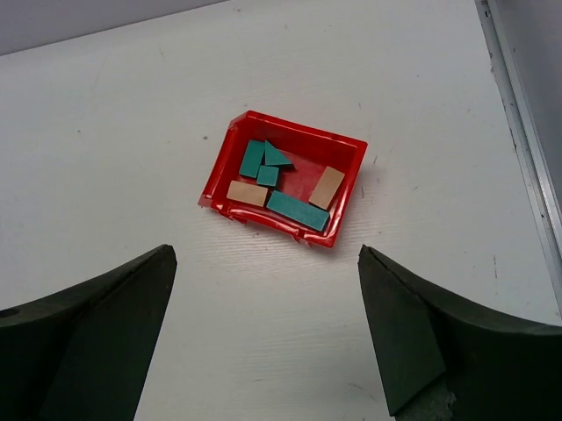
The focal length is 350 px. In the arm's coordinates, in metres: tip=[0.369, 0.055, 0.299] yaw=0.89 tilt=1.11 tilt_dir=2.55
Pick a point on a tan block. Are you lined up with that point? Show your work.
Tan block: pixel (322, 195)
Going straight down, the gripper lands at: (319, 278)
Error right in the picture ≈ 0.009 m
Error up in the picture ≈ 0.097 m
Picture right, in the arm's axes = (cos(yaw), sin(yaw)) = (cos(0.89), sin(0.89)) = (0.629, 0.777)
Picture up, in the arm's axes = (-sin(yaw), cos(yaw)) = (-0.777, 0.629)
Move = error right * picture right + error up * picture up = 0.009 * (0.629, 0.777) + 0.097 * (-0.777, 0.629) = (-0.070, 0.068) m
New position = tip + move = (0.369, 0.055) + (-0.070, 0.068) = (0.299, 0.123) m
Distance to move = sqrt((-0.070)^2 + 0.068^2) = 0.098 m
Lined up (within 0.02 m)? 0.098 >= 0.02, so no
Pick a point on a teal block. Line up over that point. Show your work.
Teal block: pixel (313, 217)
Going straight down, the gripper lands at: (319, 278)
Error right in the picture ≈ -0.003 m
Error up in the picture ≈ 0.069 m
Picture right, in the arm's axes = (cos(yaw), sin(yaw)) = (cos(0.89), sin(0.89)) = (0.629, 0.777)
Picture up, in the arm's axes = (-sin(yaw), cos(yaw)) = (-0.777, 0.629)
Move = error right * picture right + error up * picture up = -0.003 * (0.629, 0.777) + 0.069 * (-0.777, 0.629) = (-0.056, 0.041) m
New position = tip + move = (0.369, 0.055) + (-0.056, 0.041) = (0.313, 0.096) m
Distance to move = sqrt((-0.056)^2 + 0.041^2) = 0.069 m
Lined up before moving (within 0.02 m)? 0.069 >= 0.02, so no
